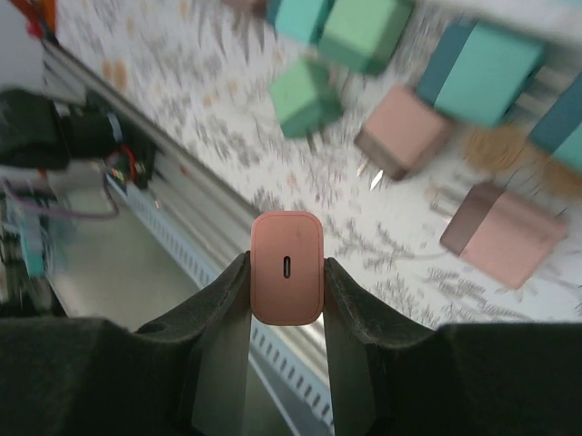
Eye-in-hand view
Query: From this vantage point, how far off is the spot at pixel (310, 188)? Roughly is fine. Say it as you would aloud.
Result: Two hundred eighty-nine millimetres
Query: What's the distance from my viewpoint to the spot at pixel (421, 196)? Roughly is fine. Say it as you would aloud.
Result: Two hundred twenty-nine millimetres
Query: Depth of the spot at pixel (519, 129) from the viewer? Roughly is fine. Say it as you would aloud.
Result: One hundred eighty-seven millimetres
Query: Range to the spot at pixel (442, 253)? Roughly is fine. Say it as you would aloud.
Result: Two hundred twenty-seven millimetres
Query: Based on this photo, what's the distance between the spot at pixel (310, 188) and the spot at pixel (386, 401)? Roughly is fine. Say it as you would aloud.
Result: Two hundred forty-three millimetres
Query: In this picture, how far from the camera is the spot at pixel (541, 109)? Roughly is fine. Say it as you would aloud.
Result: One hundred seventy-nine millimetres
